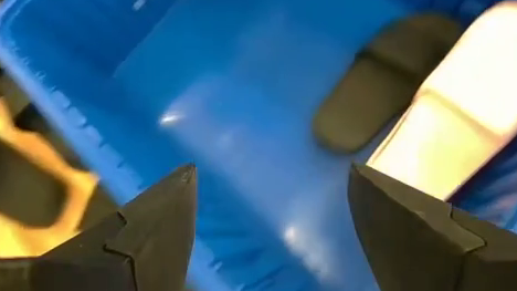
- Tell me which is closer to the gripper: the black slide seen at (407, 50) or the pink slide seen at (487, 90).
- The pink slide.
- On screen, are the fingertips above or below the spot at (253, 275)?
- Above.
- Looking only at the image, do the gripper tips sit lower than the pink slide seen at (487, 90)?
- Yes.
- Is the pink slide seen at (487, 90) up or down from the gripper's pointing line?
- Down.
